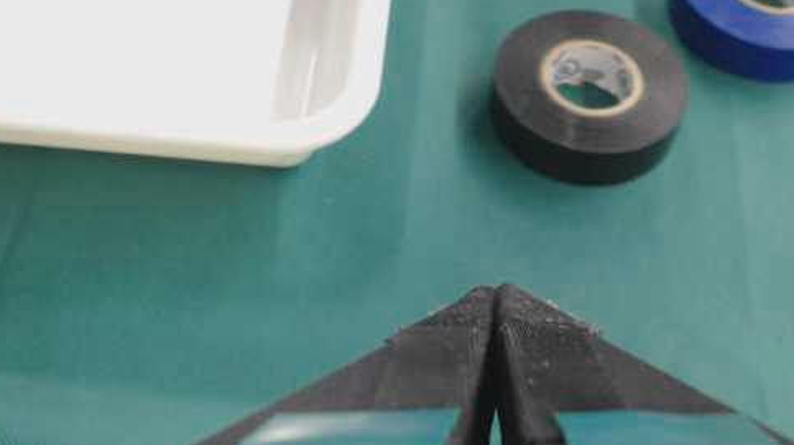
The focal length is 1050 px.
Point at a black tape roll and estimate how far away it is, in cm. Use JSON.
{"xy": [566, 140], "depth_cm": 35.1}
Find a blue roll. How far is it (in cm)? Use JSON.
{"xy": [766, 0], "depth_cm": 41.4}
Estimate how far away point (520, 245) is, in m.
0.344
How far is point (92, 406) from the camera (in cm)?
29.8
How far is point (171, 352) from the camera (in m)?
0.310
